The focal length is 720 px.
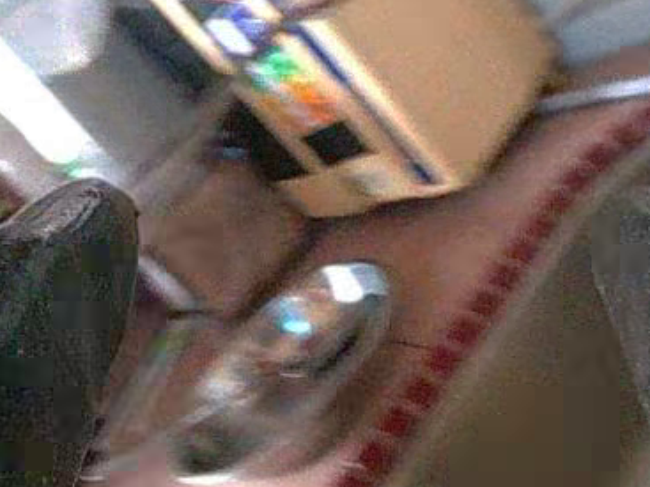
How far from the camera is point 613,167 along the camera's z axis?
1.273 feet

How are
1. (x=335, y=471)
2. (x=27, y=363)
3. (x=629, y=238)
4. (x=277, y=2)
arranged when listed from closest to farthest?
(x=27, y=363)
(x=629, y=238)
(x=335, y=471)
(x=277, y=2)

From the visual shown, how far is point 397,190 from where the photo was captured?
47.6 cm

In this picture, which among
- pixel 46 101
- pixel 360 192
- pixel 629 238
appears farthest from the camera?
pixel 46 101

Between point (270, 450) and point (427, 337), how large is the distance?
99 mm

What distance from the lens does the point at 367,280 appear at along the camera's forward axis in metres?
0.420

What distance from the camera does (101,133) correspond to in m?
0.579

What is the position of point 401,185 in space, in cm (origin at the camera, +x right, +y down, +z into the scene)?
(5.0, -3.9, 46.8)

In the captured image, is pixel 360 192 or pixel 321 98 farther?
pixel 360 192

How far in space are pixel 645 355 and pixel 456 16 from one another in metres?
0.385

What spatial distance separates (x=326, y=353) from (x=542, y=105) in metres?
0.221

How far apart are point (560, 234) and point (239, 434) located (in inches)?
8.42

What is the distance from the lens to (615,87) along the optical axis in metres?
0.414

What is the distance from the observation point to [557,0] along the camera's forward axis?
471mm

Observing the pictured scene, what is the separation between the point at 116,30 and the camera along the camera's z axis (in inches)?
22.89

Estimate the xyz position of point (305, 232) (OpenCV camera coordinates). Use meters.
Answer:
(-0.018, -0.010, 0.609)

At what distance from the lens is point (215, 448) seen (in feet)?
1.365

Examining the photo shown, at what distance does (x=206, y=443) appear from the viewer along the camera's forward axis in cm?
42.1

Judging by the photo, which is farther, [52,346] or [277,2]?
[277,2]

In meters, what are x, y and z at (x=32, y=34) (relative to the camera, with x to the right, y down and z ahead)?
(-0.243, -0.173, 0.575)

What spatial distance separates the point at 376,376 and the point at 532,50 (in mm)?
248

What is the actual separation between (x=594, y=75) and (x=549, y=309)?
18.0 cm

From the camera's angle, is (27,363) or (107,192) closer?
(27,363)
